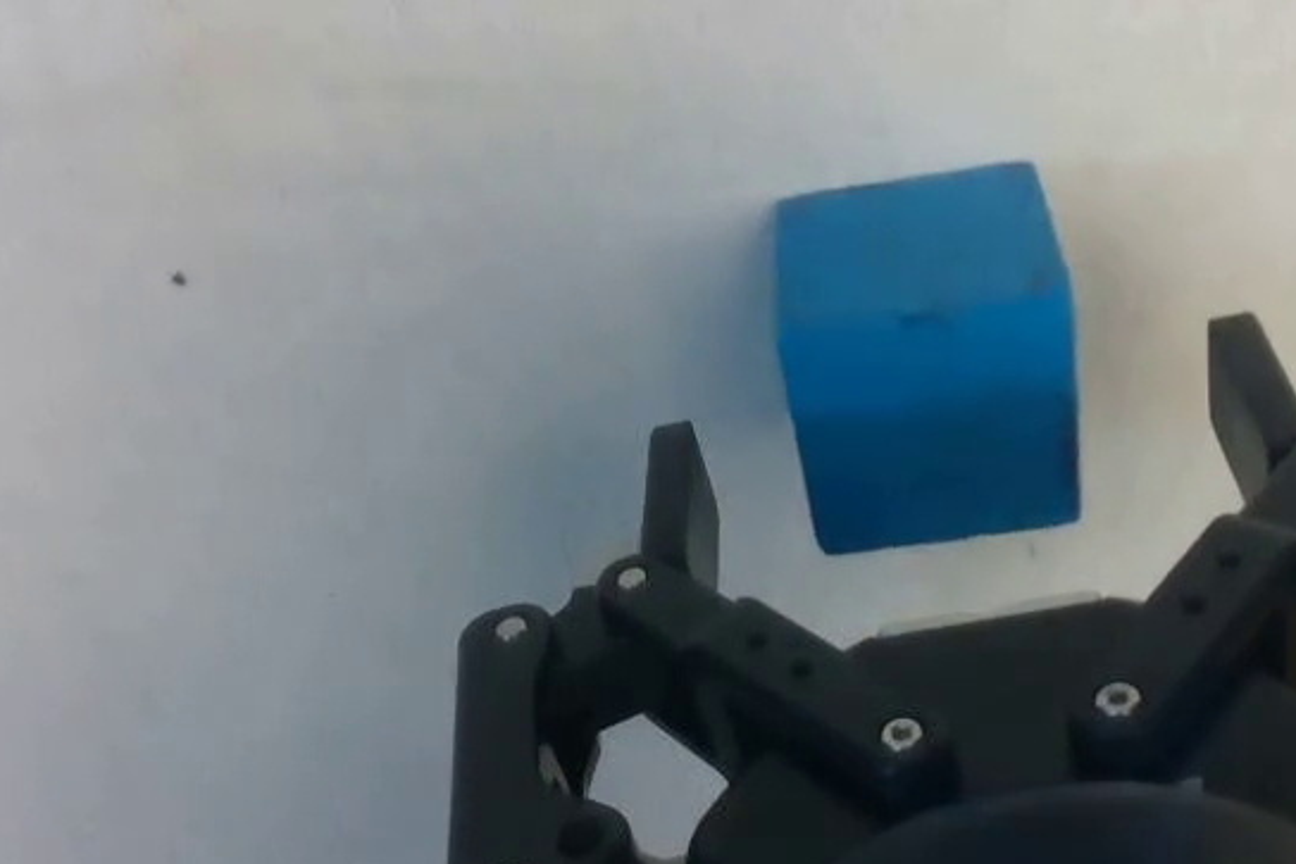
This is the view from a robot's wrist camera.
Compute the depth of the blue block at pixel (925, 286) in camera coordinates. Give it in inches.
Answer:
9.5
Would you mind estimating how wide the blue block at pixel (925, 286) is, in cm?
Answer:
4.7
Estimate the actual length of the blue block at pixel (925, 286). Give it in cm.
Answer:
6.8
